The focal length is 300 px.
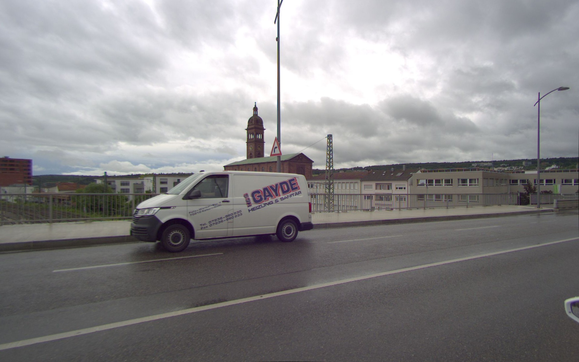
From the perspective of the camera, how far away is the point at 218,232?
24.2ft

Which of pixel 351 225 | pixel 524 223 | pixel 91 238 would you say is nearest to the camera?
pixel 91 238

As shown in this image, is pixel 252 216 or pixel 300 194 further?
pixel 300 194

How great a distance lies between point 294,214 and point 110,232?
519cm

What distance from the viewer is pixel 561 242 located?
804 centimetres

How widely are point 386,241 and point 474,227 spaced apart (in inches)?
204

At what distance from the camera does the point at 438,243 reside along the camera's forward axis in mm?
7507

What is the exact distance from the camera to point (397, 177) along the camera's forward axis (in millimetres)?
73782

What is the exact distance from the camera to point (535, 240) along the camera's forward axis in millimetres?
8183

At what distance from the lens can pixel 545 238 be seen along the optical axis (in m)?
8.53

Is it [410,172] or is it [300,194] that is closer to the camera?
[300,194]

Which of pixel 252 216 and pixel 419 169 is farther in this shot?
pixel 419 169

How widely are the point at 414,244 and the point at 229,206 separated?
186 inches

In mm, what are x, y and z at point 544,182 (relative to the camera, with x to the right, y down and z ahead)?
(61367, -130, 71993)

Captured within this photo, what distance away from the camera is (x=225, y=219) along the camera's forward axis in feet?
24.4

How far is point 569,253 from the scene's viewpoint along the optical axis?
21.6 feet

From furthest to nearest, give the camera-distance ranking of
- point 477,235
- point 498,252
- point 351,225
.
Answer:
point 351,225 > point 477,235 > point 498,252

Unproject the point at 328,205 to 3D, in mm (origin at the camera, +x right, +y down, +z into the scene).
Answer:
(1125, 648, 9064)

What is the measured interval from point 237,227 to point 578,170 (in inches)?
3545

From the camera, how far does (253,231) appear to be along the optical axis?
25.9ft

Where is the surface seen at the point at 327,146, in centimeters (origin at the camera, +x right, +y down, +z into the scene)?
(421, -416, 3516)

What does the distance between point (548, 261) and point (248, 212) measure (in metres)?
6.53

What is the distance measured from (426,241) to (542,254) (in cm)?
230
